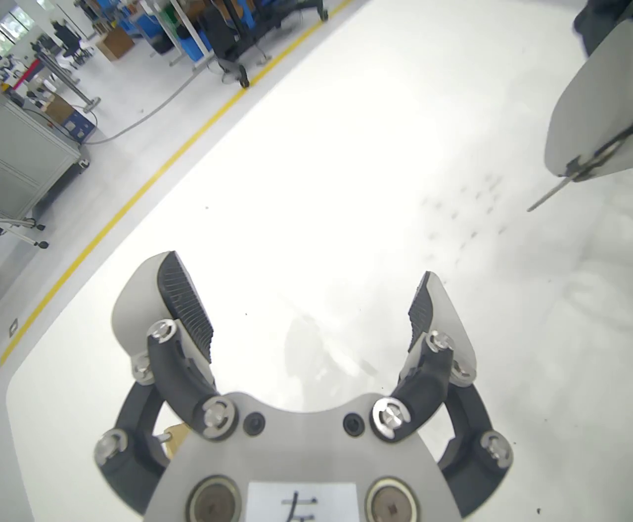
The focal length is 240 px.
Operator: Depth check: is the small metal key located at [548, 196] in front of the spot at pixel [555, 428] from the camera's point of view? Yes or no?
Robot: No.
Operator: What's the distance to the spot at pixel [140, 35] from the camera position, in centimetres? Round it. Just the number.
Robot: 392
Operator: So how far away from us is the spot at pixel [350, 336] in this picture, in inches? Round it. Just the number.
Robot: 8
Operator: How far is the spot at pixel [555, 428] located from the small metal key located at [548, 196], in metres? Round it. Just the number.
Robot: 0.18
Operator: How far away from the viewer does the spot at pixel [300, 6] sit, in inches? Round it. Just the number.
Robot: 75
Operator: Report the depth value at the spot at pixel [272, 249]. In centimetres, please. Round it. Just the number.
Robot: 26
